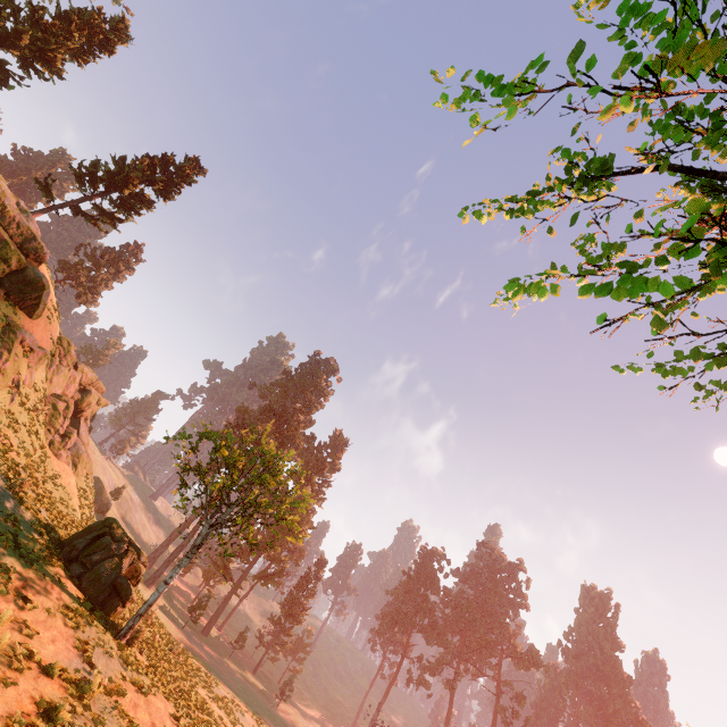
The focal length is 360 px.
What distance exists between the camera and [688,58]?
3.03 meters

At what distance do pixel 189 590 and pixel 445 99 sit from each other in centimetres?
7740

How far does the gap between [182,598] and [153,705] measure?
49846 millimetres

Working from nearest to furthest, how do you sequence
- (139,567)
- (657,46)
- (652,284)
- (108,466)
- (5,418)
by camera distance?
(652,284) < (657,46) < (139,567) < (5,418) < (108,466)

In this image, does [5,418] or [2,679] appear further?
[5,418]

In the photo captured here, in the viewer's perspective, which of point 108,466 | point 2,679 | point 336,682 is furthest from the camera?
point 336,682

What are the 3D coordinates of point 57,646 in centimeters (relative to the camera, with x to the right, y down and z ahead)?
(-905, 838, 1074)

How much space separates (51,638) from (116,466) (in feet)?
258

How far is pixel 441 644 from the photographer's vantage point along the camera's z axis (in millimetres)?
57906

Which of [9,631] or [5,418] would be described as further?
[5,418]

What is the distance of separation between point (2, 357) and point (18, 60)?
883 inches

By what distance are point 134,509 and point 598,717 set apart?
8719 cm

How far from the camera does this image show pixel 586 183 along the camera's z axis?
627cm

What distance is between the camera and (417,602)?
6166 cm

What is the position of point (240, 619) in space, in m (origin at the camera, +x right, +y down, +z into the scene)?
(-23.65, 49.15, 69.75)

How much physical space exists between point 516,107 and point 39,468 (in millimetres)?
28840

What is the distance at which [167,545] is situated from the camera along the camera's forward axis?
49.0 meters

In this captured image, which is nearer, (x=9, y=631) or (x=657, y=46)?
(x=657, y=46)

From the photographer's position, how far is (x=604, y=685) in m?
62.1

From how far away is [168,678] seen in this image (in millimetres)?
17141

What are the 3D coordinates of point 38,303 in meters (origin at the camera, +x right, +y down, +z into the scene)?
(-18.45, -3.38, 20.61)

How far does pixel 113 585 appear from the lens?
1516 cm

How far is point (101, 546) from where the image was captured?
1534cm
